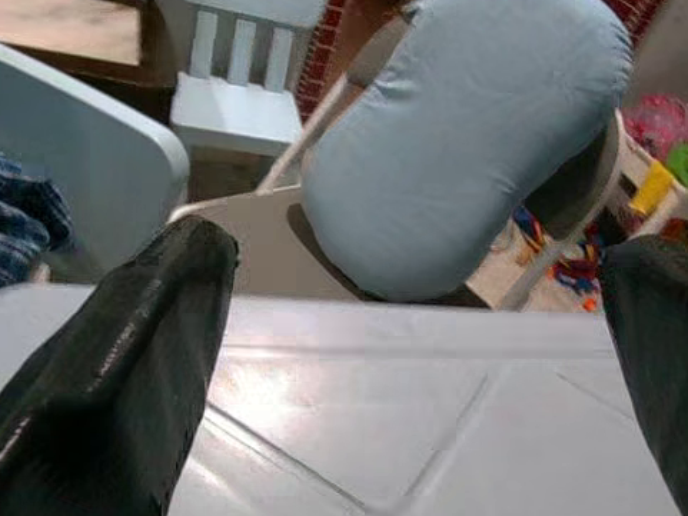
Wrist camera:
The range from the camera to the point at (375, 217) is 76.8 centimeters.
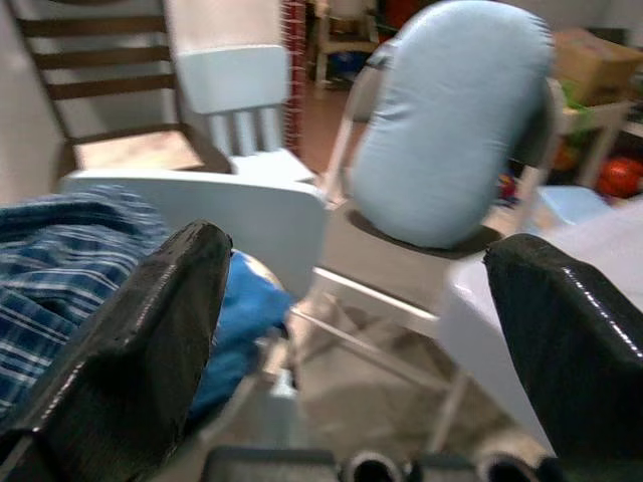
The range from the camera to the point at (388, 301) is 70.5 centimeters.
